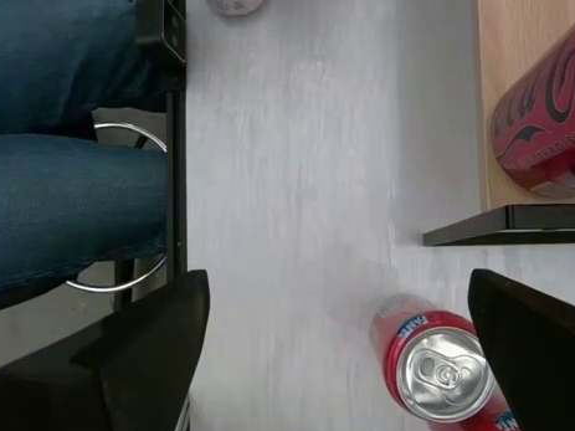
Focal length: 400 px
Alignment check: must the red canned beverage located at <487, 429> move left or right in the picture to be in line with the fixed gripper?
Left.
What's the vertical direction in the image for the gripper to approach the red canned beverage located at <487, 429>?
Down.
